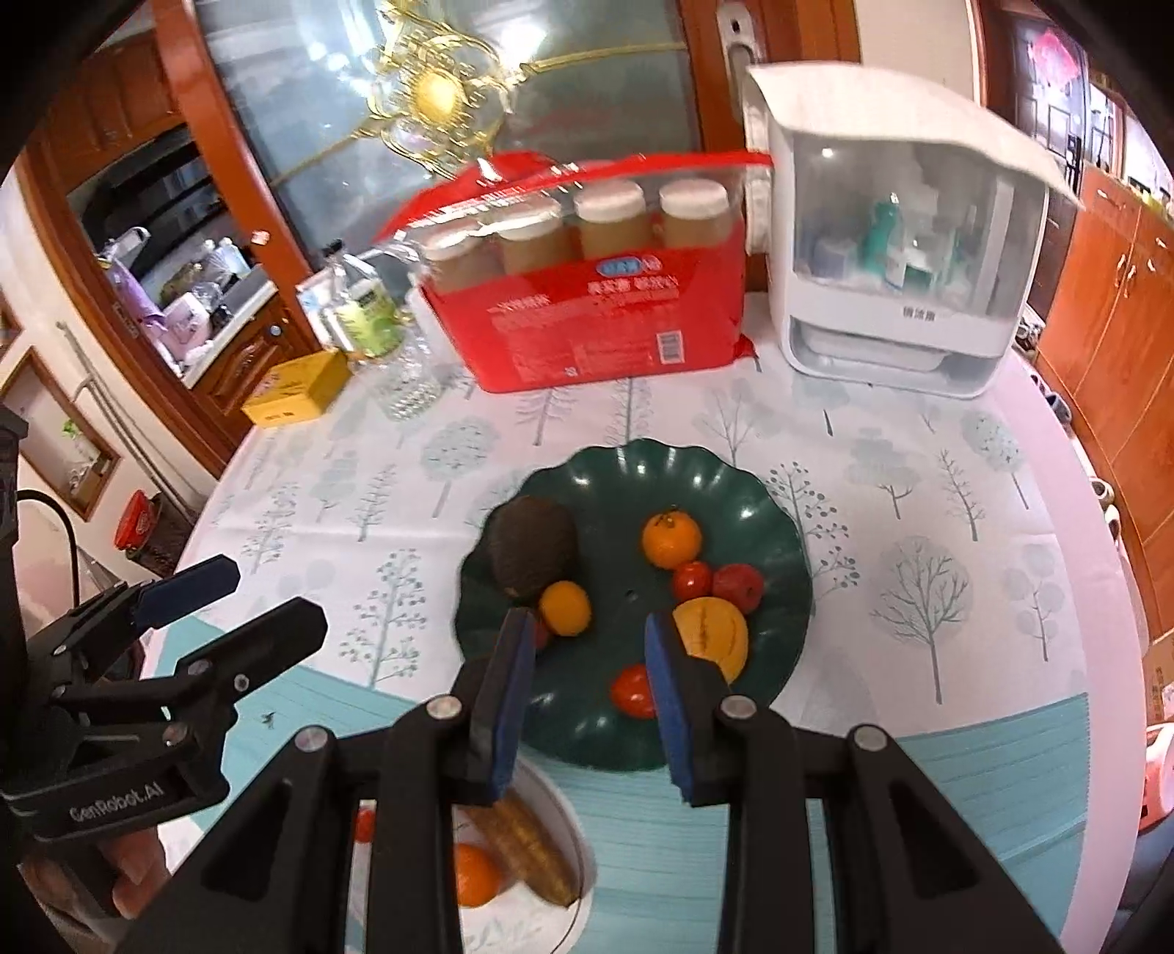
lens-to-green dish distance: 350 millimetres.
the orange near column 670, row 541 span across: 40 millimetres.
